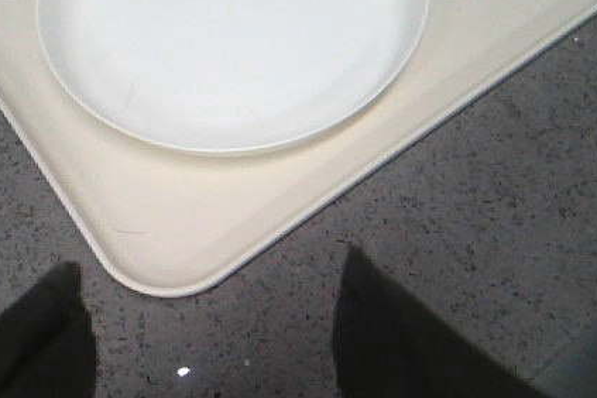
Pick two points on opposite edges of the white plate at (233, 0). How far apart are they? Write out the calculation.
Physical size ≈ 18.1 cm
Edges: (38, 1), (426, 1)
Apparent size = 426 − 38 = 388 px
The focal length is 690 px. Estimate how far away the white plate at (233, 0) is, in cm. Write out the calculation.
Depth = focal length × physical size ÷ apparent size = 690 × 18.1 ÷ 388 = 32.2 cm
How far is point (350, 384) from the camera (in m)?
0.113
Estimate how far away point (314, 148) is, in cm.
29.8
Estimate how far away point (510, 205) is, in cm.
27.8
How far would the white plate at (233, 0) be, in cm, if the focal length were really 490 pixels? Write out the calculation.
Depth = focal length × physical size ÷ apparent size = 490 × 18.1 ÷ 388 = 22.9 cm
